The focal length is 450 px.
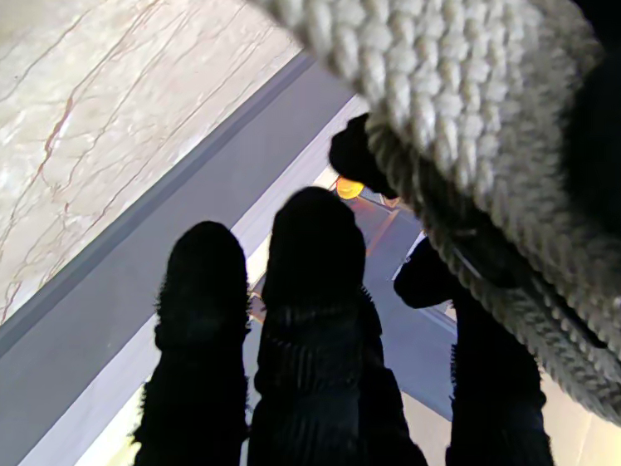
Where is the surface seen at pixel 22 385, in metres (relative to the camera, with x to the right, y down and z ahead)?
(-0.216, 0.116, 0.371)

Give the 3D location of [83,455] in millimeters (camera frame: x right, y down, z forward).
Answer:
(-165, 164, 351)

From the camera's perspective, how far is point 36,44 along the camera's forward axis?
0.237 m

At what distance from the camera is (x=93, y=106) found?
0.306m

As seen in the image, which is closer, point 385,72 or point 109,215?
point 385,72

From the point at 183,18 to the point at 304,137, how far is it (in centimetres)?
20.9

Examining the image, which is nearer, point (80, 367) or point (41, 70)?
point (41, 70)

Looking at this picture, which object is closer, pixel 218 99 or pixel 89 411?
pixel 89 411

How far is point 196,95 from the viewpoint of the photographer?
41.6 cm

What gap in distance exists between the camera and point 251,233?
45.0cm

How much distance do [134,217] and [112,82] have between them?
0.164 metres

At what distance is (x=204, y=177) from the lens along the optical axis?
477 mm

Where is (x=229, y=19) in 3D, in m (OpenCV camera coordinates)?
(-0.062, -0.169, 0.377)

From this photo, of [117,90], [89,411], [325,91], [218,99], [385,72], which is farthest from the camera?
[325,91]

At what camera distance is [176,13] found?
0.314 metres

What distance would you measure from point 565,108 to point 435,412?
0.367 metres

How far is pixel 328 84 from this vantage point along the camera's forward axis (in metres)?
0.559

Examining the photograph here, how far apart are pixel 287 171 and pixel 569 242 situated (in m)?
0.426

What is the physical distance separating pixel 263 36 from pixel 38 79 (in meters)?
0.247

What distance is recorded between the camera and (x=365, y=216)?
46.9 centimetres

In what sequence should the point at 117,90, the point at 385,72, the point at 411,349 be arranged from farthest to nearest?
the point at 411,349 > the point at 117,90 > the point at 385,72

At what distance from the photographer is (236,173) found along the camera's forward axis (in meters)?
0.482

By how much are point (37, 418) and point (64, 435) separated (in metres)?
0.024
